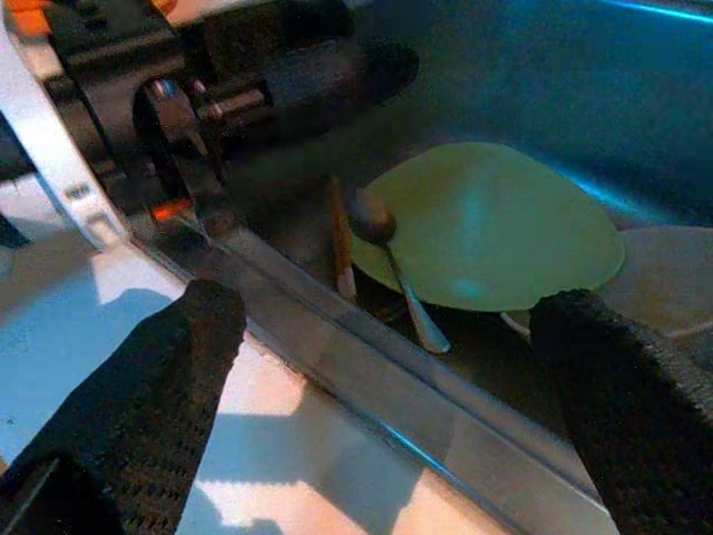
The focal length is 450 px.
- Please report the distance between the lens and the spot at pixel [345, 362].
- Maybe 0.142 m.
- The chopstick seen at [340, 240]: less than 0.7 m from camera? Yes or no?
- yes
- How far does the spot at pixel [369, 256] sit from the chopstick seen at [340, 240]?
- Around 0.028 m.
- How far back from the lens is the spot at pixel [94, 200]?
- I'd estimate 0.107 m.
- What is the depth value of the spot at pixel [369, 256]?
- 0.358 m or so.
